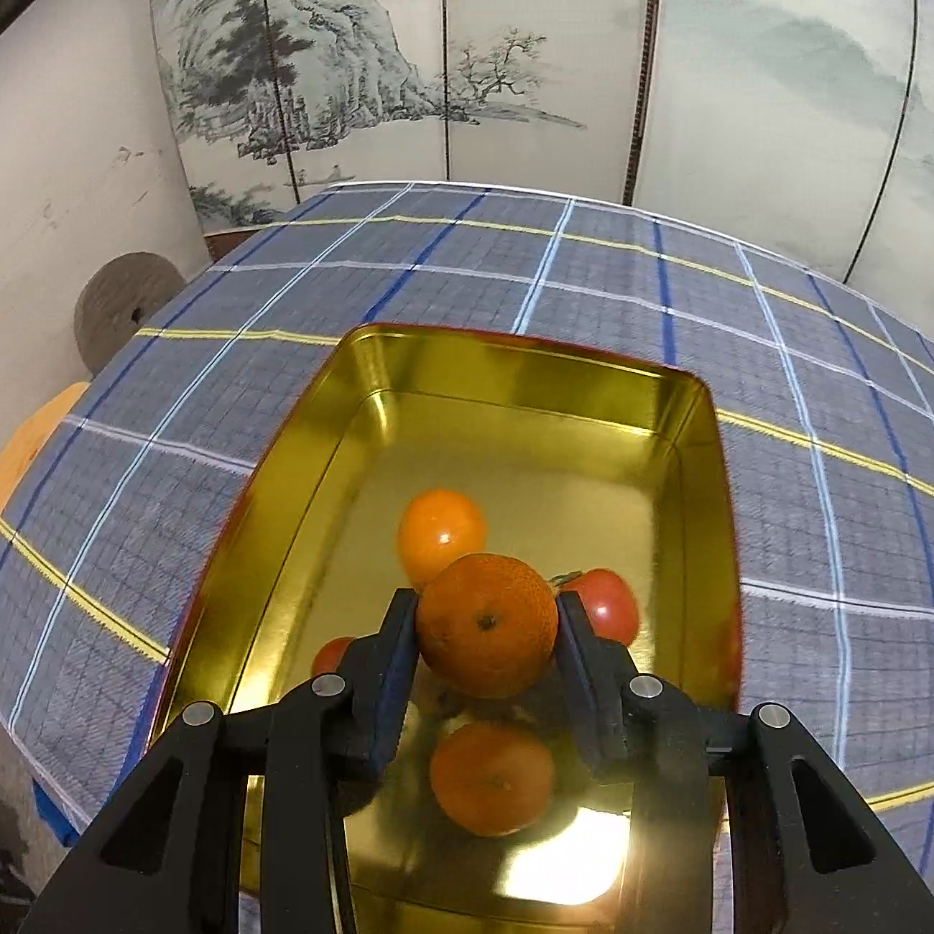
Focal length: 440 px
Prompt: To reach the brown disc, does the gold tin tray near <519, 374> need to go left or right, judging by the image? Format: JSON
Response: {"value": "left"}

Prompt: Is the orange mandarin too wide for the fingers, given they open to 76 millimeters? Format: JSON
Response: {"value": false}

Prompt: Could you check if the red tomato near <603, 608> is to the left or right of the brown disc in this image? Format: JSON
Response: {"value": "right"}

